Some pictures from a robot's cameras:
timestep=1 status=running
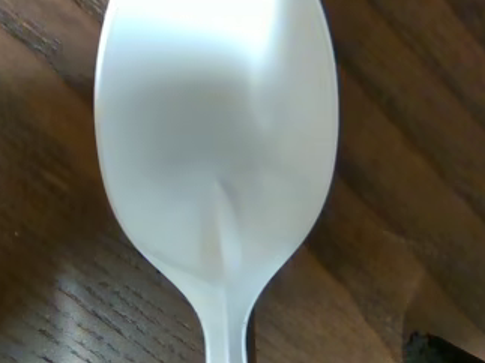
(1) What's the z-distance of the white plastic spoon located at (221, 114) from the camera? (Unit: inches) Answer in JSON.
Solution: {"value_in": 3.1}
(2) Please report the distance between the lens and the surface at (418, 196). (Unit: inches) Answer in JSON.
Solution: {"value_in": 3.8}
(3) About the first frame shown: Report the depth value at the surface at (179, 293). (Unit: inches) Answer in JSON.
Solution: {"value_in": 3.8}
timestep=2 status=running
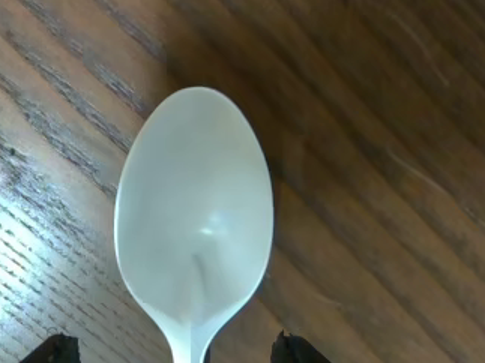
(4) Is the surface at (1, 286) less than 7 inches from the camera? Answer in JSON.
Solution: {"value": true}
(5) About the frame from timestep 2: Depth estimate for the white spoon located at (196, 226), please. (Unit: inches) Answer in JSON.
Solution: {"value_in": 4.6}
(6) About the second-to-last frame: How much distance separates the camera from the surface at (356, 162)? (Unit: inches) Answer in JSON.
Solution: {"value_in": 3.7}
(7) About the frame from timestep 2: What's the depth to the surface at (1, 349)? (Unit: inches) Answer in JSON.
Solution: {"value_in": 5.0}
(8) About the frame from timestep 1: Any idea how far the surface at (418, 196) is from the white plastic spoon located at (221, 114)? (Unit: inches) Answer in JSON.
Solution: {"value_in": 1.7}
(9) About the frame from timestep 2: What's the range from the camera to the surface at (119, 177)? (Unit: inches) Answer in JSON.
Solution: {"value_in": 4.7}
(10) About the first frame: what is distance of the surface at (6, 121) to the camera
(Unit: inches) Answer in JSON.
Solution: {"value_in": 3.2}
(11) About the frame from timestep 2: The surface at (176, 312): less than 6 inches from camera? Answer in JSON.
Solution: {"value": true}
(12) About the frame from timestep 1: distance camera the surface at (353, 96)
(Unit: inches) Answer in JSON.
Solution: {"value_in": 3.5}
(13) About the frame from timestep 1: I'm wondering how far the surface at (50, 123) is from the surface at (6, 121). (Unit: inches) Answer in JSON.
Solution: {"value_in": 0.3}
